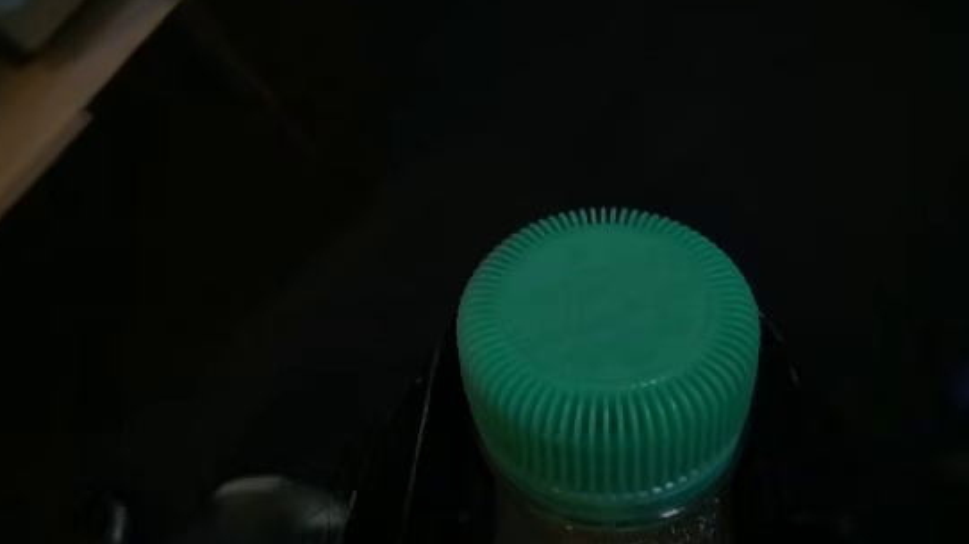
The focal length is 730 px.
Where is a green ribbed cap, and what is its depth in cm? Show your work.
Pixel: (611, 327)
Endpoints: (609, 209), (609, 521)
Size in the image = 521 − 209 = 312 px
True size ≈ 3.3 cm
Distance = focal length × true size ÷ size in the image = 730 × 3.3 ÷ 312 = 7.7 cm
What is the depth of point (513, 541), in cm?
7.6
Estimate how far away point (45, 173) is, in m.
0.637
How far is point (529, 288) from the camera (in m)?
0.076
